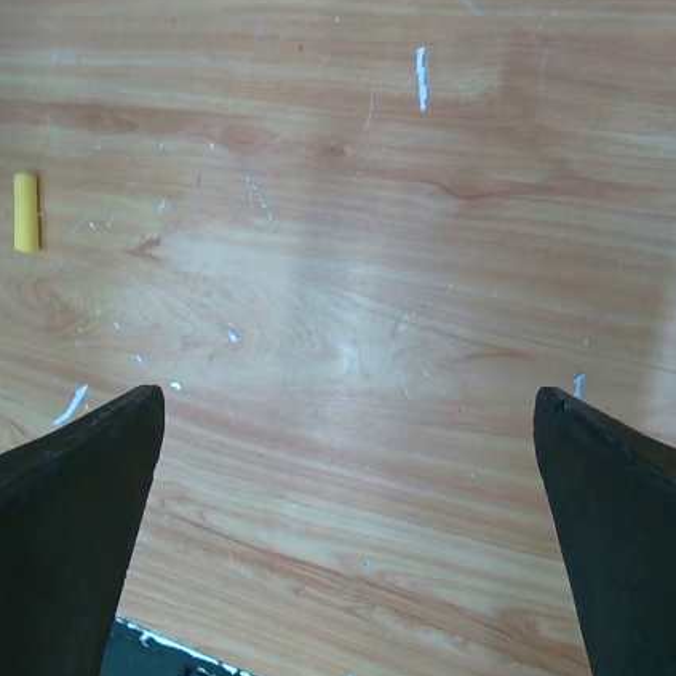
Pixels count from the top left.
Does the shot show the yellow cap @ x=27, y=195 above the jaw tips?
Yes.

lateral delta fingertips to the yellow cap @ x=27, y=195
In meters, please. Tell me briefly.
To be in line with the yellow cap @ x=27, y=195, the fingertips should slide 0.168 meters left.

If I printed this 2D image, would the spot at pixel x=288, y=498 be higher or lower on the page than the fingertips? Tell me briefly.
In the 2D image, the spot at pixel x=288, y=498 appears lower than the fingertips.

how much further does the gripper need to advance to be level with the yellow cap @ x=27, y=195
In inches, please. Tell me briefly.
The approach depth from the fingertips to the yellow cap @ x=27, y=195 is about 7.3 inches.

